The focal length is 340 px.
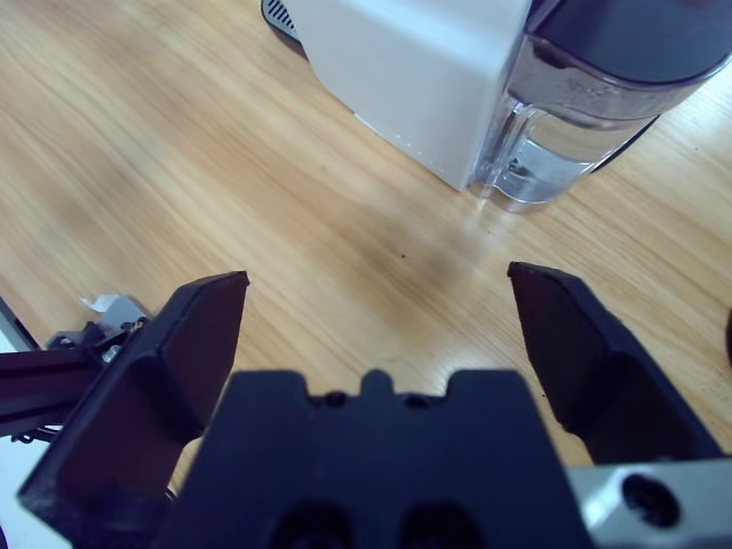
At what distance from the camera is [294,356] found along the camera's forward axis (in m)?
0.302

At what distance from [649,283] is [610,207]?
0.068 metres

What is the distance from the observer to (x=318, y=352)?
299mm

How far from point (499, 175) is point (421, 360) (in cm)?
15.8

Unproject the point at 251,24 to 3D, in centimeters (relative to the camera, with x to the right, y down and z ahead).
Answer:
(-12.7, -27.1, 34.1)

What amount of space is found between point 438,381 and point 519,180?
6.59 inches

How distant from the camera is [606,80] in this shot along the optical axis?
5.01 inches

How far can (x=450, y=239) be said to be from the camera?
0.966 ft

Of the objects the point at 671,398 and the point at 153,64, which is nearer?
the point at 671,398

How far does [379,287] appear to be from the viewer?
0.298m

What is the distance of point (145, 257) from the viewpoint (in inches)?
13.00

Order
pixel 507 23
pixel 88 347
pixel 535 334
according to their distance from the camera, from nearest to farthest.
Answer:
pixel 535 334 < pixel 507 23 < pixel 88 347

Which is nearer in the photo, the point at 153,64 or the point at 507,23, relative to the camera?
the point at 507,23

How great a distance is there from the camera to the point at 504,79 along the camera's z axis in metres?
0.161

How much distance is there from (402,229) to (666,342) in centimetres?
23.0

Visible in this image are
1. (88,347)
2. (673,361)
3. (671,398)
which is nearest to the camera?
(671,398)

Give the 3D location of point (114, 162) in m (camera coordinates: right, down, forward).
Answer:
(-0.268, -0.132, 0.346)

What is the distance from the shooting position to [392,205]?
0.304 meters

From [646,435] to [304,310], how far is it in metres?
0.266

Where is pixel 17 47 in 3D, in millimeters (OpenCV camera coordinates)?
(-442, -301, 385)

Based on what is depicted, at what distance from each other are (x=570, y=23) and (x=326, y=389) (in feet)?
0.914

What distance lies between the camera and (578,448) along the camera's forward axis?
0.254 metres
